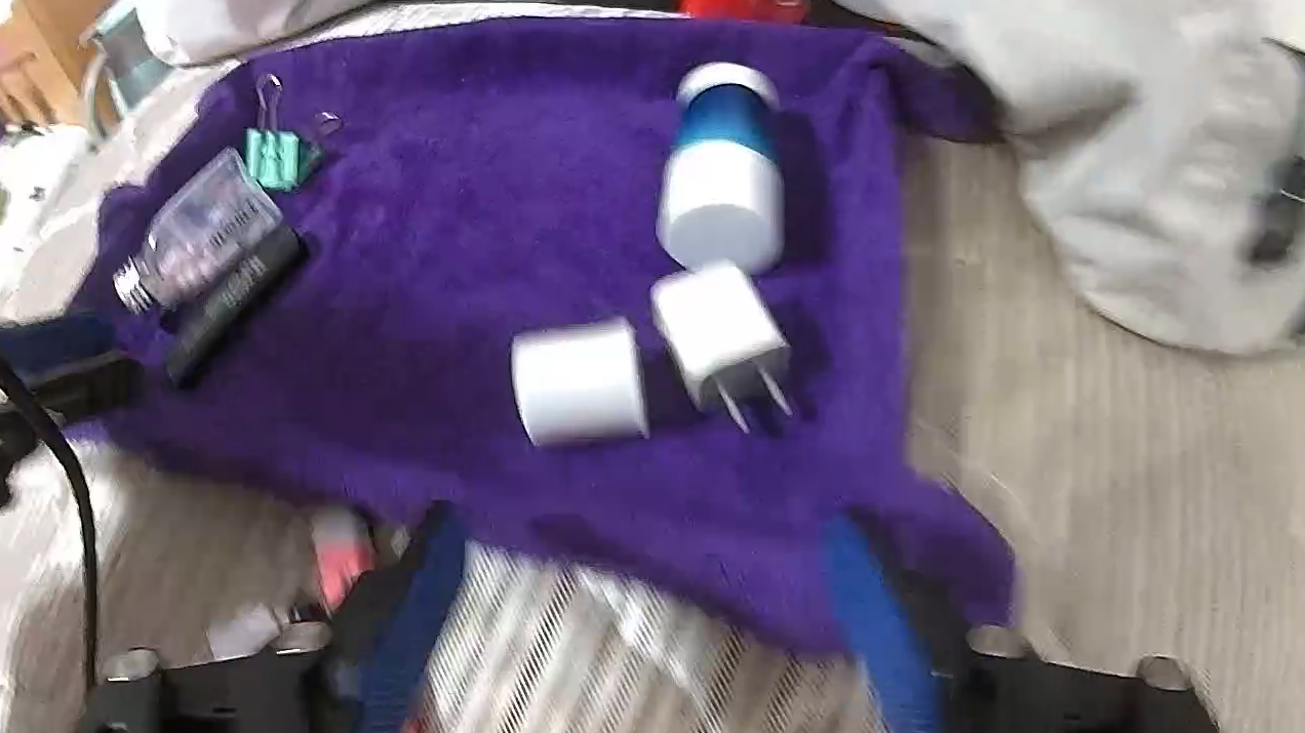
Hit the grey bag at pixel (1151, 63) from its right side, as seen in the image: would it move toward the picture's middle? yes
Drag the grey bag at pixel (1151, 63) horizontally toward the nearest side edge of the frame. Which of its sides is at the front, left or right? right
